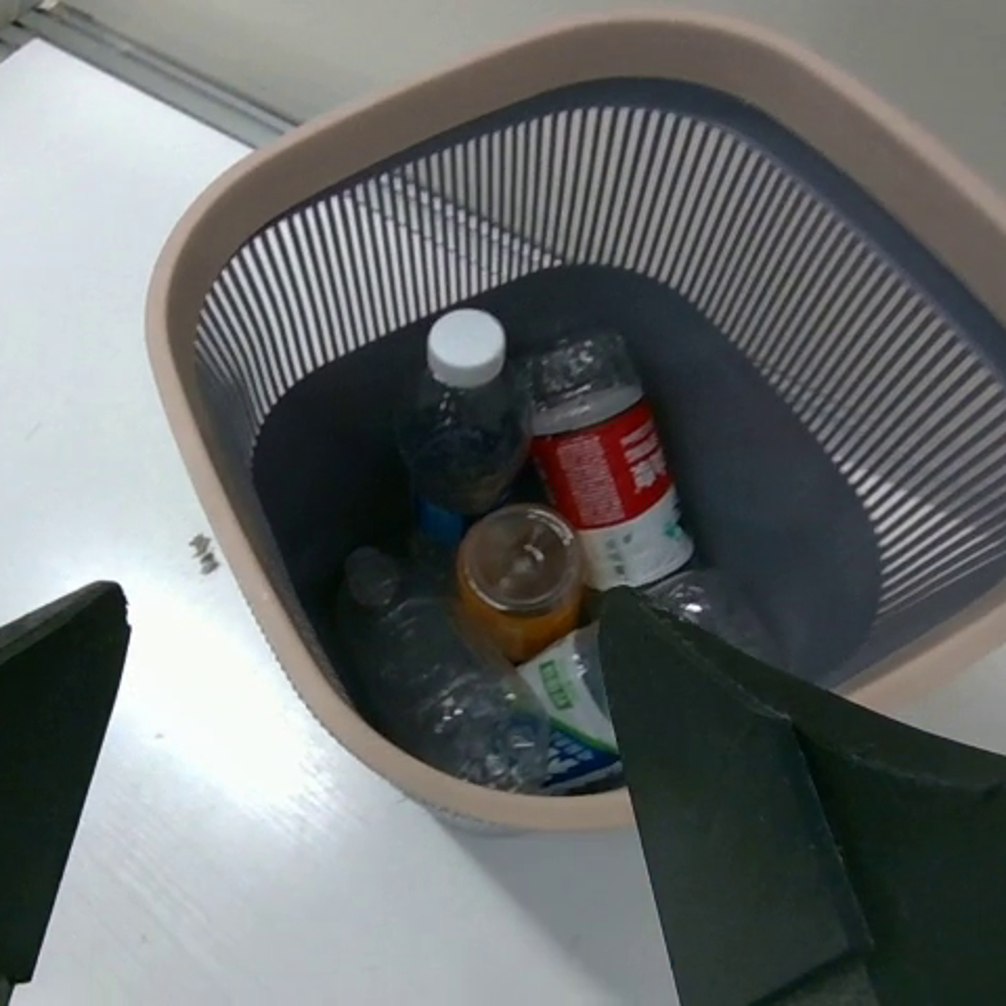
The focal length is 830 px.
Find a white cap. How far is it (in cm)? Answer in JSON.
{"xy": [468, 344], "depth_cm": 33.5}
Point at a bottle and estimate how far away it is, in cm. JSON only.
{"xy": [464, 424], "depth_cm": 37.5}
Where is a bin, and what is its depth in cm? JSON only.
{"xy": [682, 183], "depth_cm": 33.3}
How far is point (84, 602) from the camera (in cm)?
13.1
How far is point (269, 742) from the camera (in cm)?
49.4
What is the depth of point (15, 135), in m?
0.765
